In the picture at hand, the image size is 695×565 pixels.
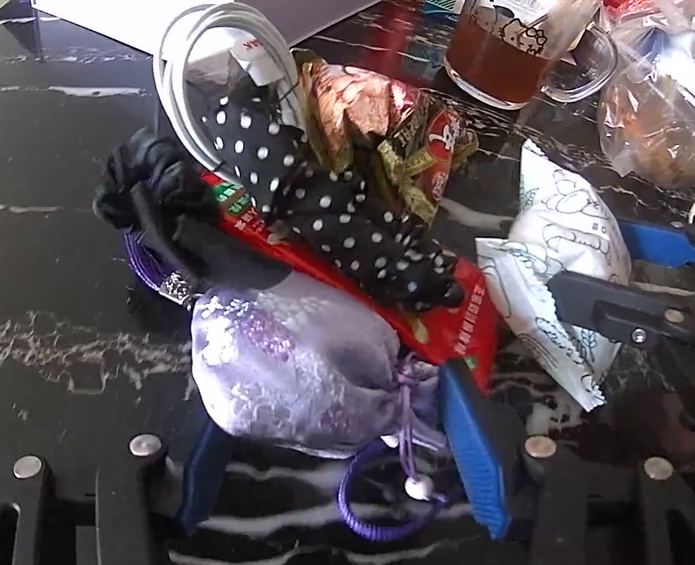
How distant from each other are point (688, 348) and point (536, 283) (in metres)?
0.06

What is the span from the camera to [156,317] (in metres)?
0.14

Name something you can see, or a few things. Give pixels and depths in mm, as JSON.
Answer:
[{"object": "lilac pouch", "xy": [295, 368], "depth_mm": 91}]

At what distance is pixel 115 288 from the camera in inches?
5.34

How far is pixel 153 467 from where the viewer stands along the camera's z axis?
0.07 metres

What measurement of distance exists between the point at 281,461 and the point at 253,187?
8.5 cm

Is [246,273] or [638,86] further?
[638,86]

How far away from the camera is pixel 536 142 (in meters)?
0.26

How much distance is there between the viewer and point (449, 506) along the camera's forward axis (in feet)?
0.42

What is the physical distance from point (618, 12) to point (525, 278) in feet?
1.28

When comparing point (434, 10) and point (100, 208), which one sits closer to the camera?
point (100, 208)

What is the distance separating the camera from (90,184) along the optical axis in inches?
6.03

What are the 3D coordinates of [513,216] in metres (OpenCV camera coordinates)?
(0.088, -0.034, 0.210)

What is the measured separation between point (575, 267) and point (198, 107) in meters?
0.14

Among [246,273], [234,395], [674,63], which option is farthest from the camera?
[674,63]

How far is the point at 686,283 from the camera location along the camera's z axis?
0.775 feet

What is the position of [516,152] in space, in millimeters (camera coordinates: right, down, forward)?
(109, -82, 247)

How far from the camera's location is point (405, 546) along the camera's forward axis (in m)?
0.12
